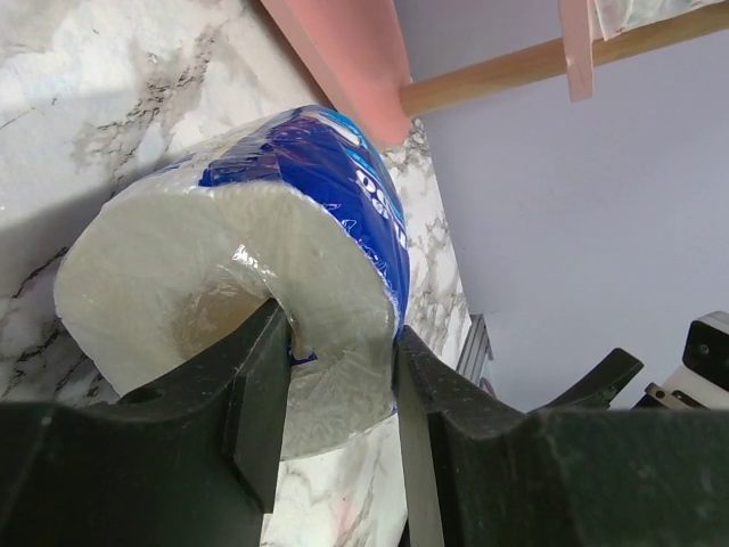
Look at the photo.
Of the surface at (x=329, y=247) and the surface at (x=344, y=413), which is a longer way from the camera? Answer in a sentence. The surface at (x=344, y=413) is deeper.
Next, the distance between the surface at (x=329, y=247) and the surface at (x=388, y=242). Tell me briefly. Around 0.9 inches.
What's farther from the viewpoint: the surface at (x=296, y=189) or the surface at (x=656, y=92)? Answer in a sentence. The surface at (x=656, y=92) is the farther one.
